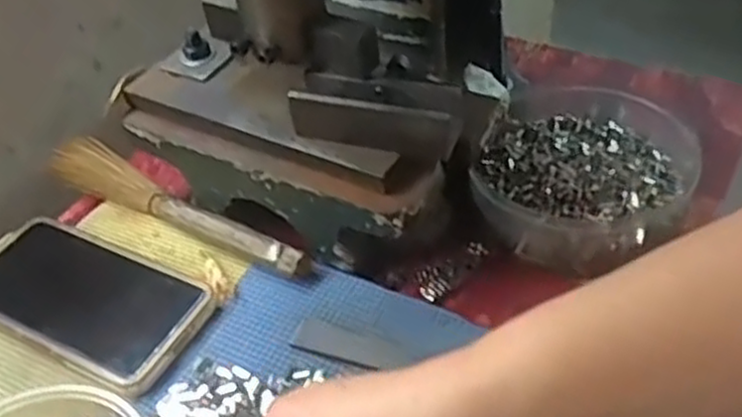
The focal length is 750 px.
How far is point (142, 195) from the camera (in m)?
0.482
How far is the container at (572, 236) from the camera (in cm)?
46.8
